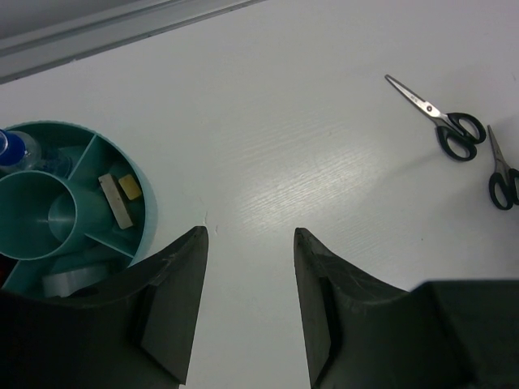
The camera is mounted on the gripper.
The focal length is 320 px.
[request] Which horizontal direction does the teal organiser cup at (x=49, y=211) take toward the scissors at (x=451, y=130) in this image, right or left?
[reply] right
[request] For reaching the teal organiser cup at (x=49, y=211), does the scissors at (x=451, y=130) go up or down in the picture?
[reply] down
